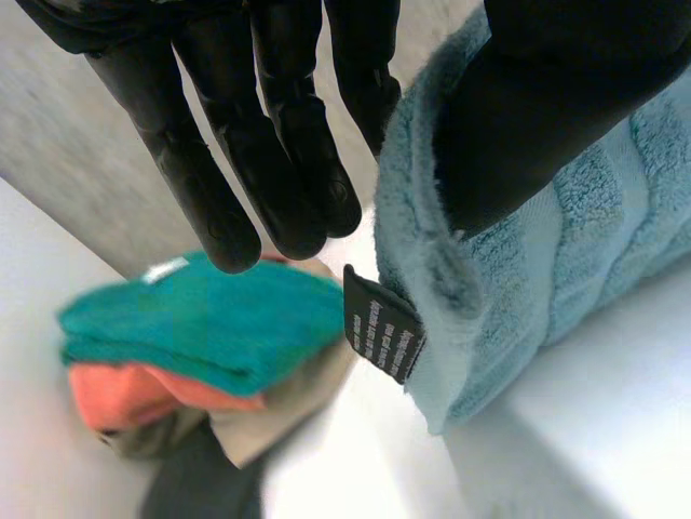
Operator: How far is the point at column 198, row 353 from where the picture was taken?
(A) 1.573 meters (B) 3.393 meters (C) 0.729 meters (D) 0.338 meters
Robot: (D)
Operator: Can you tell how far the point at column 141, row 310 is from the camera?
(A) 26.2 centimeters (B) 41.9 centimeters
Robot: (B)
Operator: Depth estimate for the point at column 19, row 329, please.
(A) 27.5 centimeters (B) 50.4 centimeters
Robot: (B)
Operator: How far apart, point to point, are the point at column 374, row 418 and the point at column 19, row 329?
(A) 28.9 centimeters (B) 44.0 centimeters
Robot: (B)
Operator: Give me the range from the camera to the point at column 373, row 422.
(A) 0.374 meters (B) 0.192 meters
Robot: (A)
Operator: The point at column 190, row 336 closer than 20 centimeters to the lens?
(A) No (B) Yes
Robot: (A)
